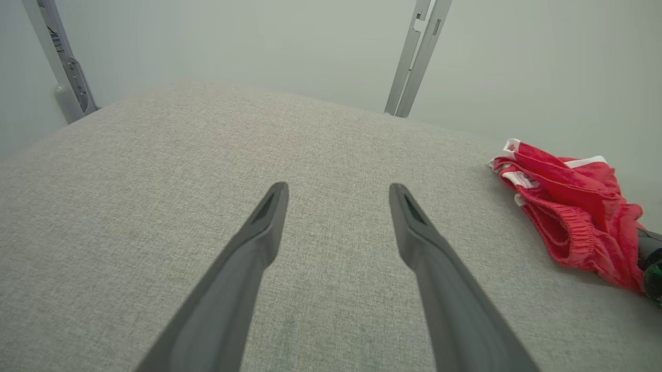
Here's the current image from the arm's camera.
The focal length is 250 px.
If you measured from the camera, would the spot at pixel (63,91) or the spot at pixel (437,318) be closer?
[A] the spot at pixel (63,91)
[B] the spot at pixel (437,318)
[B]
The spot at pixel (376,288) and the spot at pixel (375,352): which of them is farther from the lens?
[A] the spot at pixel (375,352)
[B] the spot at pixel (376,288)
[B]
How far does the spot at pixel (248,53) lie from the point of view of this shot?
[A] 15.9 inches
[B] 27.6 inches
[B]
